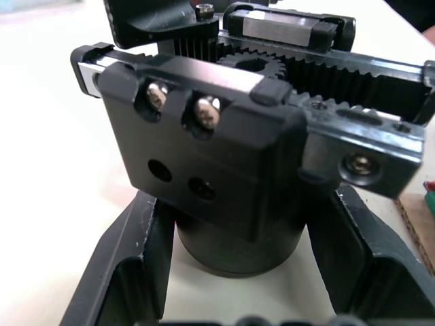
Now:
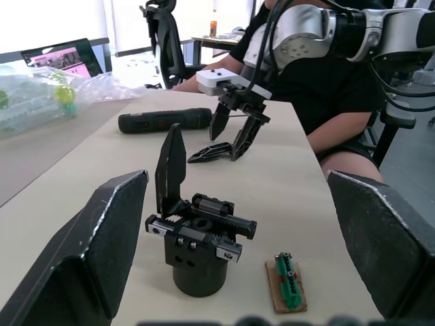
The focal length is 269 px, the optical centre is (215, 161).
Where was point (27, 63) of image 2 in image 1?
out of view
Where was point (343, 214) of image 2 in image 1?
on the gripper
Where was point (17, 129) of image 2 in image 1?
out of view
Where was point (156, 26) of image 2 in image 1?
out of view
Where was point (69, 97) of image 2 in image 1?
out of view
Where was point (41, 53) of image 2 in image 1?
out of view
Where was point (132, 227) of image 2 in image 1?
on the gripper
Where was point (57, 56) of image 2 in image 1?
out of view
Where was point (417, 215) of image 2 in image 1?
on the gripper
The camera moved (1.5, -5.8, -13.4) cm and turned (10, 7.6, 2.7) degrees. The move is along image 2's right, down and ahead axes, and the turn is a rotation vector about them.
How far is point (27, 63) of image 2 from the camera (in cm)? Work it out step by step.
Same point in image 1: out of view, so can't triangulate
Estimated depth ≈ 80.2 cm
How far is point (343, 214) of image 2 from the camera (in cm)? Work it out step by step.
Same point in image 1: it moves with the camera, so can't triangulate
Estimated depth ≈ 9.1 cm
